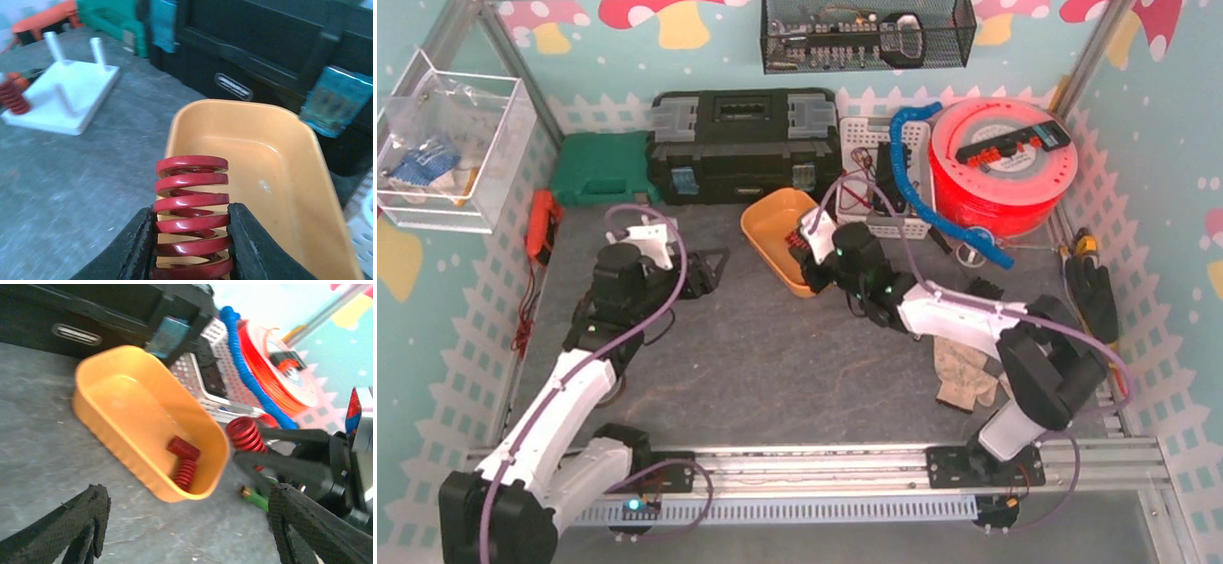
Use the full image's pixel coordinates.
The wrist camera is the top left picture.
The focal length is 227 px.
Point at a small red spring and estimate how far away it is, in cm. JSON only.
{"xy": [12, 96], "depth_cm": 30.8}
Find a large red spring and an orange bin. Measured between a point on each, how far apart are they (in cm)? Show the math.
Large red spring: at (193, 198), depth ≈ 8.4 cm
Orange bin: at (280, 169), depth ≈ 29.8 cm
Offset across the image ≈ 12.4 cm
Depth offset = 29.8 − 8.4 = 21.4 cm
Total distance = √(offset across the image² + depth offset²) = √(12.4² + 21.4²) = 24.7 cm
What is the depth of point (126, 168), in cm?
29.6
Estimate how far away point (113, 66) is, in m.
0.41
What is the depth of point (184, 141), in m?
0.30
